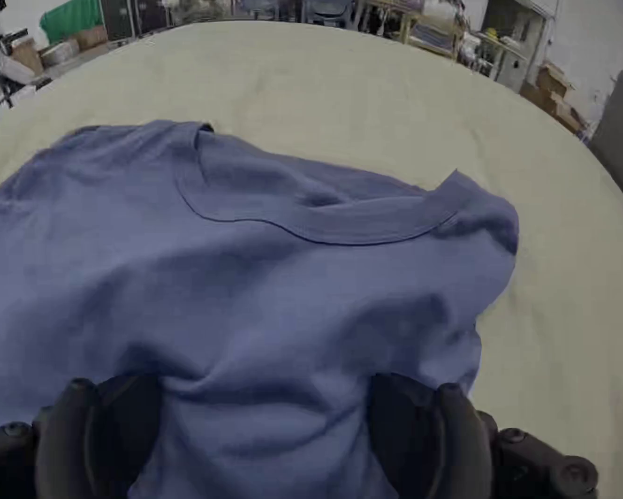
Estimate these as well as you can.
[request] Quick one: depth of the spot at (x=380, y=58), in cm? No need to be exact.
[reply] 49 cm
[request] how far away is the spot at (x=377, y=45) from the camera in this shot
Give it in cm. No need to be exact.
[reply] 64 cm
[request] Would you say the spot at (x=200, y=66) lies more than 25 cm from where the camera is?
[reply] yes
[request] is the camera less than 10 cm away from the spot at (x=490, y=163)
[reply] no
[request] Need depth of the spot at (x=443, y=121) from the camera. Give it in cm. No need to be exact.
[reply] 30 cm
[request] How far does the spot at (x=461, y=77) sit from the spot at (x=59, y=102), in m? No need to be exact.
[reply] 0.95 m
